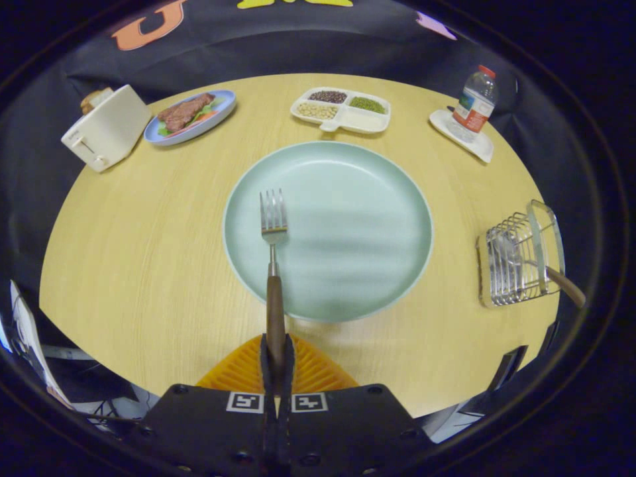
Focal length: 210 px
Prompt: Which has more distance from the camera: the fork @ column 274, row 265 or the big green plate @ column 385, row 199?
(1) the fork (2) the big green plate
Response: 2

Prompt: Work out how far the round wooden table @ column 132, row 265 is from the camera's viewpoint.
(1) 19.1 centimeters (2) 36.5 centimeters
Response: 1

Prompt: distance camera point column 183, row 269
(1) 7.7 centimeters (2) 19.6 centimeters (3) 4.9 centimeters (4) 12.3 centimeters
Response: 2

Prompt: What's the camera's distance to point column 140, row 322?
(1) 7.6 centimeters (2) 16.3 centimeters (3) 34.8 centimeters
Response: 2

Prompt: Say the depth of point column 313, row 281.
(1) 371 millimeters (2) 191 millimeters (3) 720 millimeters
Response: 2

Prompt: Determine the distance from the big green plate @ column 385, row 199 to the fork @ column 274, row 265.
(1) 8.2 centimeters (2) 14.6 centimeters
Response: 2

